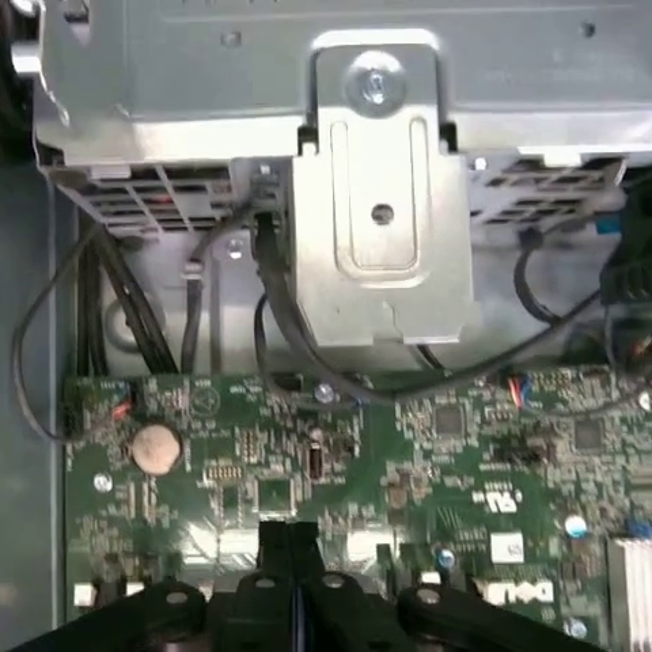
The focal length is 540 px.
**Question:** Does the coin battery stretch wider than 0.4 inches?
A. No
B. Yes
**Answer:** B

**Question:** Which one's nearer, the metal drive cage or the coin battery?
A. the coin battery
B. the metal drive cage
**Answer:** B

